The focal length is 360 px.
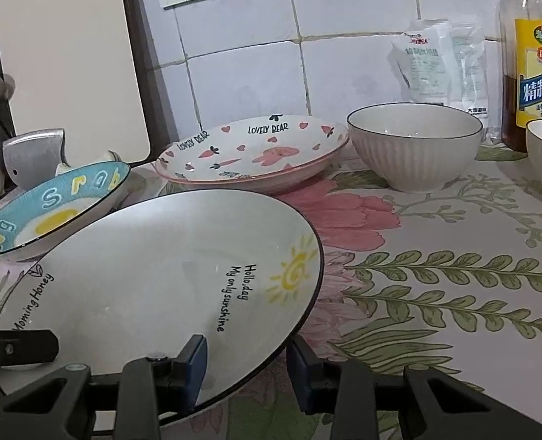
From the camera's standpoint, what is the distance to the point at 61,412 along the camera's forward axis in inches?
2.30

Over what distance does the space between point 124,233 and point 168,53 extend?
31.7 cm

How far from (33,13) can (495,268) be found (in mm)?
629

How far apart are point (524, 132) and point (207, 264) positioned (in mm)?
382

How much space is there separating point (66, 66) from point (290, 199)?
1.251 ft

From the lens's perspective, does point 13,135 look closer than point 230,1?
No

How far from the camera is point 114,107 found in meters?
0.443

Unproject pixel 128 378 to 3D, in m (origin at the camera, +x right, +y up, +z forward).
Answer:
(-0.034, -0.038, 0.078)

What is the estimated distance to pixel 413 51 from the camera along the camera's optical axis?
0.357 m

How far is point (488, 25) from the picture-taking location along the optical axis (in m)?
0.346

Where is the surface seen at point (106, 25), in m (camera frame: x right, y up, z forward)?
(-0.207, 0.262, 0.400)

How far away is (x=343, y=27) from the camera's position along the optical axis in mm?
395

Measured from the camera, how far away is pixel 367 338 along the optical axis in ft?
0.562

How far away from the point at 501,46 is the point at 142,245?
1.494 ft

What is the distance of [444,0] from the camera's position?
1.137 ft

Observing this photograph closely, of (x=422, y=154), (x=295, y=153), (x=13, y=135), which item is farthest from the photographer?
(x=13, y=135)

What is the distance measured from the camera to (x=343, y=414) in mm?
67

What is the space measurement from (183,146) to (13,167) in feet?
1.096

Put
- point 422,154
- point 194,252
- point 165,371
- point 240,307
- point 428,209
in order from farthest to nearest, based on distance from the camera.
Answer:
1. point 428,209
2. point 422,154
3. point 194,252
4. point 240,307
5. point 165,371

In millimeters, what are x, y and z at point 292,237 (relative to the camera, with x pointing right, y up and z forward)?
(11, -9, 189)

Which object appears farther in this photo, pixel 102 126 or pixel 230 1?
pixel 102 126

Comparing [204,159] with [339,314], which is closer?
[339,314]

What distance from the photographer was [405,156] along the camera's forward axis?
0.260 metres
